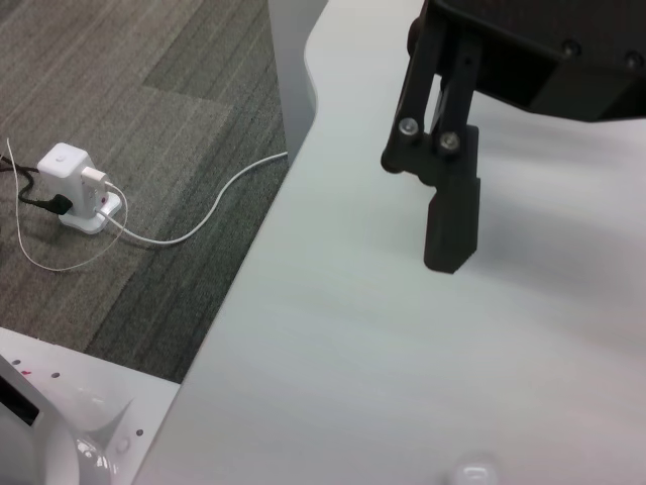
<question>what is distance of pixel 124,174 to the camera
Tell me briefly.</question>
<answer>It's 1.316 m away.</answer>
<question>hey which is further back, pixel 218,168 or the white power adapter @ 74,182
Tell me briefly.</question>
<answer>Pixel 218,168 is the farther one.</answer>
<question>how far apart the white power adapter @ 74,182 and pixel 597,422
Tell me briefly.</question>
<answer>Roughly 1.057 m.</answer>
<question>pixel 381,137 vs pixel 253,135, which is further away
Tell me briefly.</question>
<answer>Looks like pixel 253,135.</answer>
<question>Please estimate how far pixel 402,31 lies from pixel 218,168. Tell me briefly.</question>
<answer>approx 1.021 m</answer>
